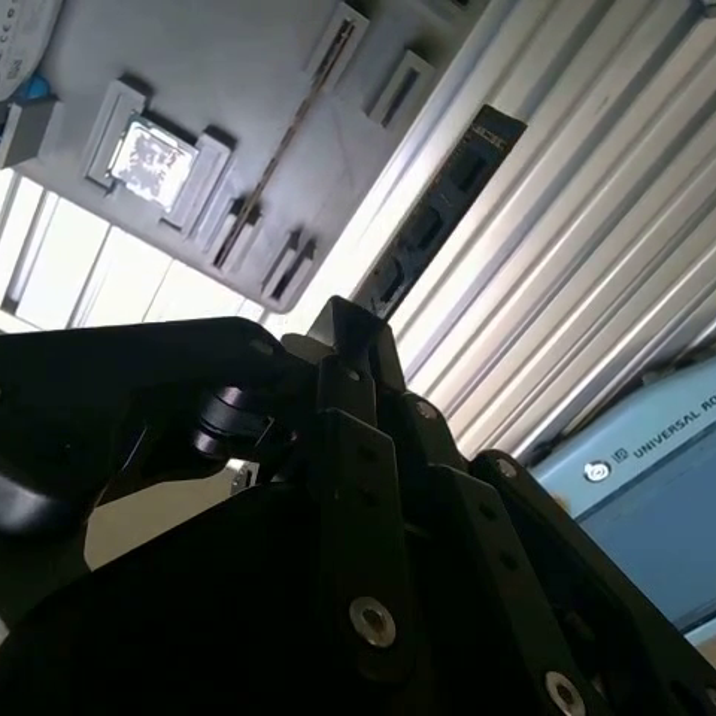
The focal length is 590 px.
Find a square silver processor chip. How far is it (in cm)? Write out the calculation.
Location: (151, 163)
Endpoints: (118, 145), (183, 181)
Size in the image = sqrt((183 - 118)^2 + (181 - 145)^2) = 74 px
True size ≈ 3.7 cm
Depth = focal length * true size / size in the image = 590 * 3.7 / 74 = 29.5 cm
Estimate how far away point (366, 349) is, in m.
0.139
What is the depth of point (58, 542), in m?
0.070
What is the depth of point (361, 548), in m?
0.071
